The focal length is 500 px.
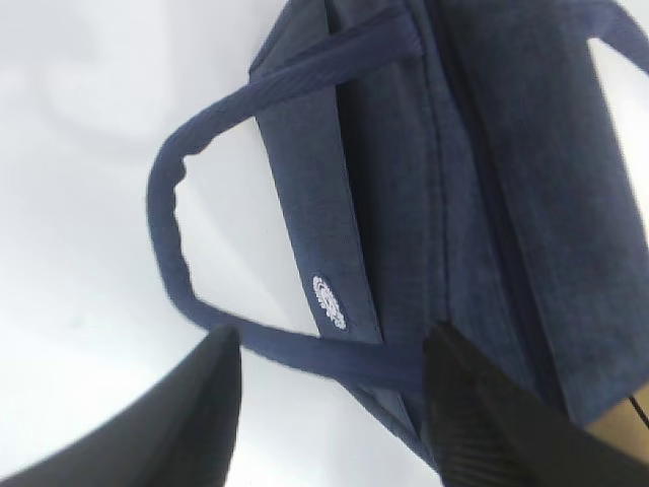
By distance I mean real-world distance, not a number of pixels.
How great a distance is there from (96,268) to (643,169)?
0.422m

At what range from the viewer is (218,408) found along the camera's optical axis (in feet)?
0.315

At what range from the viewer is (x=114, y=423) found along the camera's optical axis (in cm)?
7.7

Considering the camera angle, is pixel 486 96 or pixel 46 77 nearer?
pixel 486 96

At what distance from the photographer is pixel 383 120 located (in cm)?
19.1

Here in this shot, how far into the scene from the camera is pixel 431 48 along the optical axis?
183 mm

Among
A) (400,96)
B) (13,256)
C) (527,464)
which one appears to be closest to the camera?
(527,464)

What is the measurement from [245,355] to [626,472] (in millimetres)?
312

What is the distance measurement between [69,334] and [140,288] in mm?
53

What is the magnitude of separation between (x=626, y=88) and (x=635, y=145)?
0.046m

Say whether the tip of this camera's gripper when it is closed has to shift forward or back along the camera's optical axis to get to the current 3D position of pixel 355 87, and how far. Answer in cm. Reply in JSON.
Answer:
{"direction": "forward", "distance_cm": 7.6}

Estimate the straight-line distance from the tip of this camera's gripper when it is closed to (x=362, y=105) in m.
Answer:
0.113

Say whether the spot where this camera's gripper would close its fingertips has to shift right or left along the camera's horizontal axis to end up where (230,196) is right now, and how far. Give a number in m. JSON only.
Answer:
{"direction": "left", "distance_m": 0.069}

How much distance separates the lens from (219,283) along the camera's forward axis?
1.152 feet

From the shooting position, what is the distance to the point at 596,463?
0.216 feet

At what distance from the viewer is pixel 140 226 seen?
0.342 m

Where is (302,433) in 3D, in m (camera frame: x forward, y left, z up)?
(0.363, 0.016, -0.149)

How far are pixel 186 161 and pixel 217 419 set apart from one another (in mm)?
273

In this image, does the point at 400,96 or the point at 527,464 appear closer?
the point at 527,464

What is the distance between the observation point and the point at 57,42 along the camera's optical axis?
1.087ft

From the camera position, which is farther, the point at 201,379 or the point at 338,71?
the point at 338,71

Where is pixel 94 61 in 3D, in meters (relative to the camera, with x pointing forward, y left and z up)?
(0.335, 0.153, 0.111)

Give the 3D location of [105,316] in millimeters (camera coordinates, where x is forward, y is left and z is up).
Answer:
(339, 148, -60)

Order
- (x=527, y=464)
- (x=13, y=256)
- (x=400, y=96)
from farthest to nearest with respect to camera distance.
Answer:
(x=13, y=256) → (x=400, y=96) → (x=527, y=464)

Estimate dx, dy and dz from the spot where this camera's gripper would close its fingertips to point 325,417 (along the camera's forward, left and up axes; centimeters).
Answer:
(24.6, 0.3, -10.3)

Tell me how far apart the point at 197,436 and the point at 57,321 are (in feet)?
0.976

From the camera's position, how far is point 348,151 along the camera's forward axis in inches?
7.94
